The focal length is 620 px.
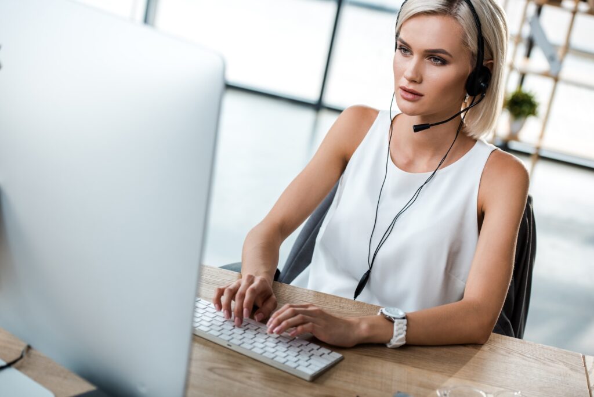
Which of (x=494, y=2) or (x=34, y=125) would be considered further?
(x=494, y=2)

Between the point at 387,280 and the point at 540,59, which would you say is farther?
the point at 540,59

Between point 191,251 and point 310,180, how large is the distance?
1.04 metres

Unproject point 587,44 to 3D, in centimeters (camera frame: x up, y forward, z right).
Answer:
(177, 706, 334)

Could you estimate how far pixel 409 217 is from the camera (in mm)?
1588

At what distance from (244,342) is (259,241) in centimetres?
44

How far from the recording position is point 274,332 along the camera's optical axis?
1.03 meters

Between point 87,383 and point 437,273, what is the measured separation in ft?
3.32

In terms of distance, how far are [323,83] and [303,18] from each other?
87 centimetres

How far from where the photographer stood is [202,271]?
50.1 inches

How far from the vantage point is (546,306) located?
3545mm

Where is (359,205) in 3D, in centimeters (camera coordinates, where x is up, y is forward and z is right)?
(-2, 164, 17)

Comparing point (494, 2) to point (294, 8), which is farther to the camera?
point (294, 8)

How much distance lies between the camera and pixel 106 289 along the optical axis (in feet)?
2.18

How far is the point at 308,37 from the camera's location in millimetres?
7344

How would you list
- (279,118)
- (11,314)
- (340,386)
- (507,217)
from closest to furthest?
(11,314)
(340,386)
(507,217)
(279,118)

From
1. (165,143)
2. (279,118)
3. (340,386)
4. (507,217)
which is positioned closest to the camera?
(165,143)

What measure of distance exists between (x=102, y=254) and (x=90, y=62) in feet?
0.67

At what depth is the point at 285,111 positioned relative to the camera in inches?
270

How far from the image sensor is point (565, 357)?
3.94ft

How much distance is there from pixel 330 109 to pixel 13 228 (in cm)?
669

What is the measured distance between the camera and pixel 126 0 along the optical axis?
7059mm

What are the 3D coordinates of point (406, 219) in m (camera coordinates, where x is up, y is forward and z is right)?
(-0.05, 1.59, 0.28)
